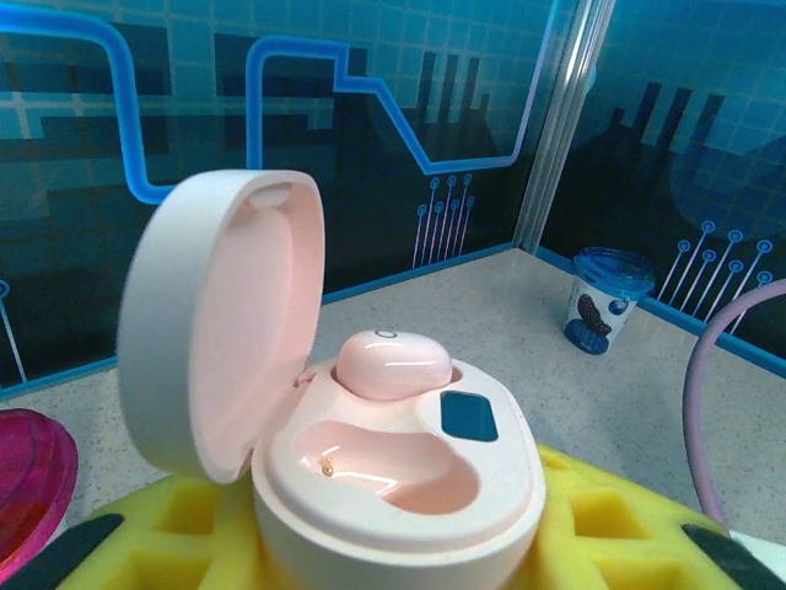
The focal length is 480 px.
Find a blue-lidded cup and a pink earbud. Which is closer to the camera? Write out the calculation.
Blue-lidded cup: at (612, 279), depth ≈ 54.0 cm
Pink earbud: at (383, 365), depth ≈ 7.9 cm
Compare the depths: 7.9 < 54.0
Closer to the camera: pink earbud
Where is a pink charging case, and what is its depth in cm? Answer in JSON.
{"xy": [233, 406], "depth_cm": 6.6}
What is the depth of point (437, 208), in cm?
72.6
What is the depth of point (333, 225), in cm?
60.6
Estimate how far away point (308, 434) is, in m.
0.07
